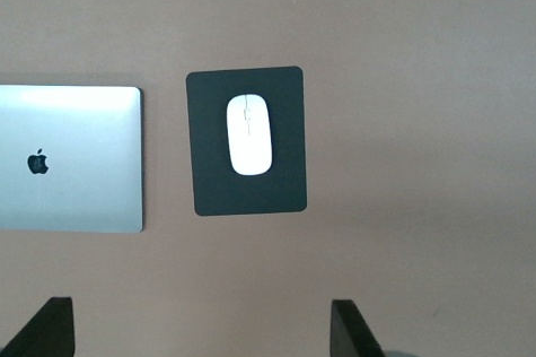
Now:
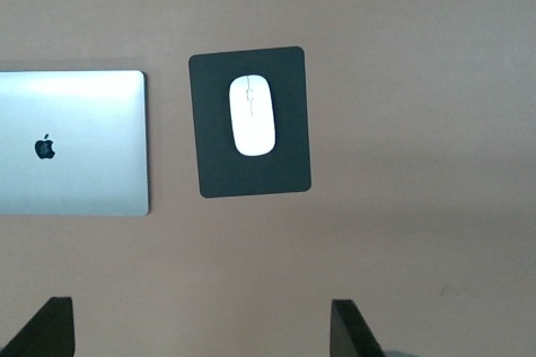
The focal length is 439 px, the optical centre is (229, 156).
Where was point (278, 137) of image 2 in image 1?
[274, 157]
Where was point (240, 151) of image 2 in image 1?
[237, 171]
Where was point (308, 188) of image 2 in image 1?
[304, 207]
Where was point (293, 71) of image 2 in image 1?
[292, 91]
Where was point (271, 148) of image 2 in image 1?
[267, 168]
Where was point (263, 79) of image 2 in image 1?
[261, 99]
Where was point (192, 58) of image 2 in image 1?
[190, 75]
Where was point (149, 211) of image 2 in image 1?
[143, 228]
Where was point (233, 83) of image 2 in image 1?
[230, 102]
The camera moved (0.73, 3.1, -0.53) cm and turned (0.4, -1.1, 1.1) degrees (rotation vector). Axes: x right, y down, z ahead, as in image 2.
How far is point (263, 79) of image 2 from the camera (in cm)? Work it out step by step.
In image 1: (261, 99)
Lens distortion: small
With the camera's turn undone = (261, 99) rotated by (-0.4, 1.1, -1.1) degrees = (268, 101)
Parallax in y = 101 - 79 = 22 px
Pixels from centre = 101 - 156 = -55 px
Depth = (focal length * move down - pixels from centre * move ahead) / parallax = (439 * 3.1 - (-55) * (-0.53)) / 22 = (1360.9 - 29.15) / 22 = 1331.75 / 22 = 60.5 cm
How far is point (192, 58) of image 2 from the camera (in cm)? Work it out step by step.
In image 1: (190, 75)
Lens distortion: small
With the camera's turn undone = (190, 75) rotated by (-0.4, 1.1, -1.1) degrees = (197, 79)
Parallax in y = 79 - 58 = 21 px
Pixels from centre = 79 - 156 = -77 px
Depth = (focal length * move down - pixels from centre * move ahead) / parallax = (439 * 3.1 - (-77) * (-0.53)) / 21 = (1360.9 - 40.81) / 21 = 1320.09 / 21 = 62.9 cm
